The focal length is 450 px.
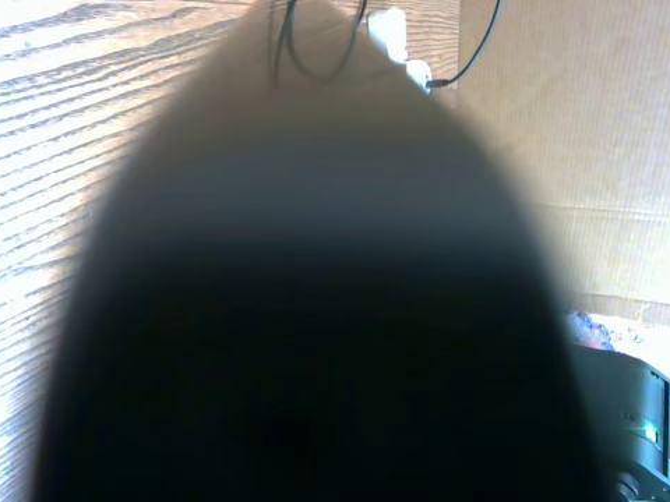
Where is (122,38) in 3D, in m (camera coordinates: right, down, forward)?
(-0.121, -0.122, 0.248)

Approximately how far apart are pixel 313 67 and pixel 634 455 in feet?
1.21

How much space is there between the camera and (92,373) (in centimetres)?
23.8

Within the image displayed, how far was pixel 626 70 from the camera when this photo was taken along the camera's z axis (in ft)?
2.51

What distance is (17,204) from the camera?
20.8cm

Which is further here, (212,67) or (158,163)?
(212,67)

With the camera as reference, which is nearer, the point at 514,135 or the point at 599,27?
the point at 599,27

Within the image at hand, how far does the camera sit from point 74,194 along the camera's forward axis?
234 mm

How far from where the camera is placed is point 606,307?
2.989 ft

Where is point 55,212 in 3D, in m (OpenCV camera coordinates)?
(-0.147, -0.020, 0.226)

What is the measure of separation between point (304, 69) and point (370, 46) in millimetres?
151

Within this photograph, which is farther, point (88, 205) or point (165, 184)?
point (165, 184)

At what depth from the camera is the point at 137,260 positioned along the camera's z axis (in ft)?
0.84

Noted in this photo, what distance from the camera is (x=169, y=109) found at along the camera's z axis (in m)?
0.28

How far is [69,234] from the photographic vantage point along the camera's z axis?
0.770ft

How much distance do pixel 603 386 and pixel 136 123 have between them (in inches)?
12.86

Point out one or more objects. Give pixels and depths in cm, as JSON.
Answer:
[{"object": "cardboard wall", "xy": [609, 140], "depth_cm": 80.7}, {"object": "dark box", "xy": [666, 427], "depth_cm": 28.1}]

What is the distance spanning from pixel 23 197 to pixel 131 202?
0.202 ft
